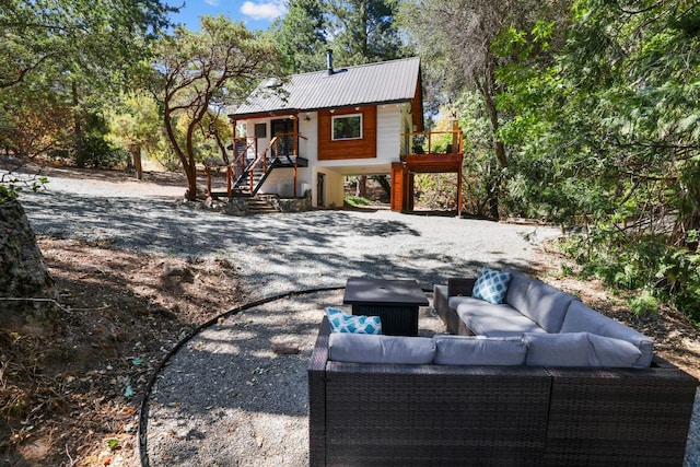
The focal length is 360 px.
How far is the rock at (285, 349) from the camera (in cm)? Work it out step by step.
Edges: (272, 349), (299, 349)
Physical size ≈ 30.4 cm
Apparent size = 299 − 272 = 27 px
Distance = focal length × physical size / apparent size = 360 × 30.4 / 27 = 405.3 cm
